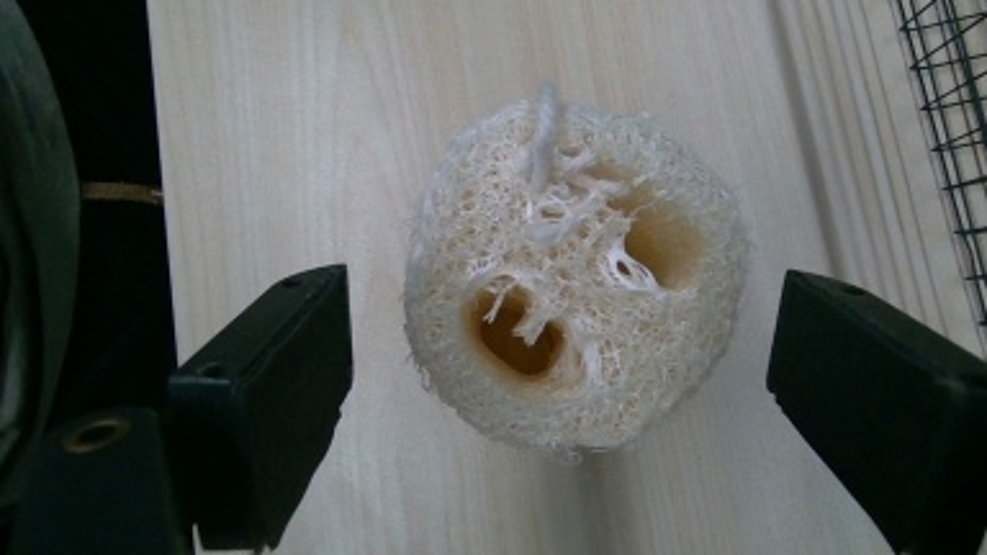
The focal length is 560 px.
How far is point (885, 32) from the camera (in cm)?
17.7
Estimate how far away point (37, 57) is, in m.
0.292
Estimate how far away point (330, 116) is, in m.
0.186
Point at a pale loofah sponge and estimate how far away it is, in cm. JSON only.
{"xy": [571, 286], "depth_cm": 9.7}
